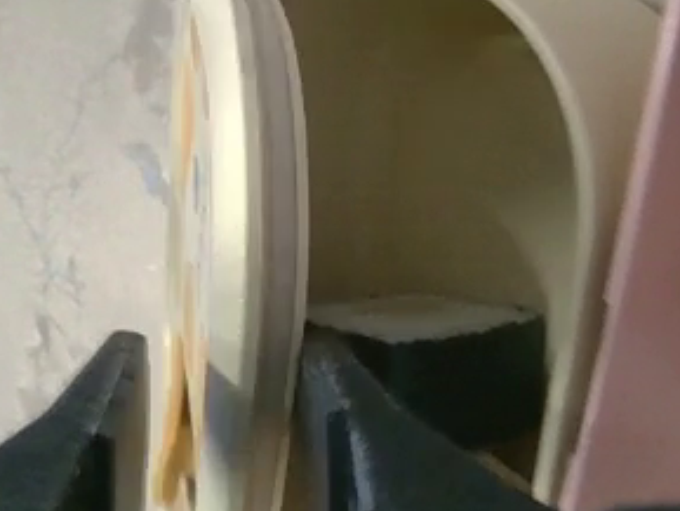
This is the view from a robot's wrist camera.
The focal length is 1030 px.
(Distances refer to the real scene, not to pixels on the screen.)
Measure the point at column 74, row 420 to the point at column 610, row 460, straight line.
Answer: 9.0 cm
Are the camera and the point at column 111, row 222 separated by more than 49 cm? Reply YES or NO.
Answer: NO
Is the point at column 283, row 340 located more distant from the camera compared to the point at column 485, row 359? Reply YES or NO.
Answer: NO
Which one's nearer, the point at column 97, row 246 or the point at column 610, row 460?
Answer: The point at column 610, row 460
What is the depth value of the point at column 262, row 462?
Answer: 14.8 cm
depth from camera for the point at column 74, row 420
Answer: 10.5 cm
